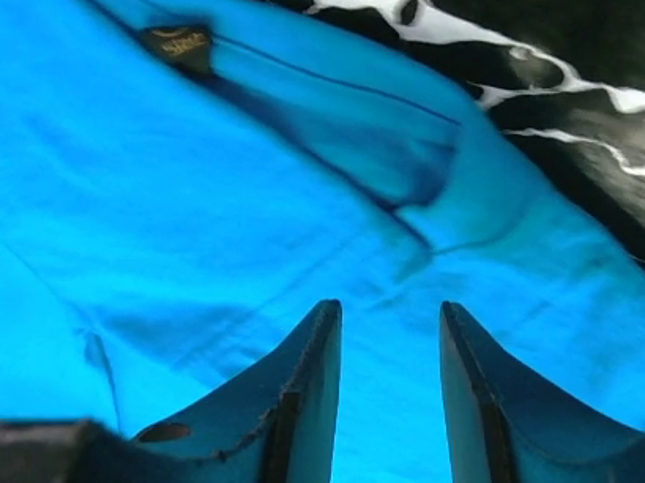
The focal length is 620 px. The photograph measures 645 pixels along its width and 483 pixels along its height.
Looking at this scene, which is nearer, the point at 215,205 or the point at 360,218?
the point at 360,218

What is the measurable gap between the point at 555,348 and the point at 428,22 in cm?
10.2

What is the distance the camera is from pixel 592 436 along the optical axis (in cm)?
6.9

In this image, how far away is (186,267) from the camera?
0.216 meters

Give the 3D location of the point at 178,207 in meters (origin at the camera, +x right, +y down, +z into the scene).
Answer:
(-0.043, -0.010, 0.194)

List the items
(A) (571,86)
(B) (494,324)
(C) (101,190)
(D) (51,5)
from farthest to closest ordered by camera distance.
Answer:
(C) (101,190), (B) (494,324), (D) (51,5), (A) (571,86)

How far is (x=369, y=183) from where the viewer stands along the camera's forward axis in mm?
159

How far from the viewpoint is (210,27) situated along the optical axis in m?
0.144

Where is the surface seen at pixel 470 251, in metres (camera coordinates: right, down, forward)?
(0.039, 0.003, 0.158)

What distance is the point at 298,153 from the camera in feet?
0.521

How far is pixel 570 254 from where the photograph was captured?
14.7cm

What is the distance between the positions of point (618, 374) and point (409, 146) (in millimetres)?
92

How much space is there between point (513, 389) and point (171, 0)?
112 millimetres

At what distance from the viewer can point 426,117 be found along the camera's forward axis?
13.8 cm

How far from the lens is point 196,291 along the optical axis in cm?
22.5

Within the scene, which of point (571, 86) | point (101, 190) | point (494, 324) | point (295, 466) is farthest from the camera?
point (101, 190)

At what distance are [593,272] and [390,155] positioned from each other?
58 mm

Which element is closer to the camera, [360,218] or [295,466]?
[295,466]

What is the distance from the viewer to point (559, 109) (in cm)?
12.4

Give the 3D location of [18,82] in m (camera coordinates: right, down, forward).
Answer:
(-0.084, -0.044, 0.181)

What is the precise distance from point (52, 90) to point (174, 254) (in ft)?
0.205

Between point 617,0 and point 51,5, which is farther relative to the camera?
point 51,5

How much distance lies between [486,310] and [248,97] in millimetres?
88
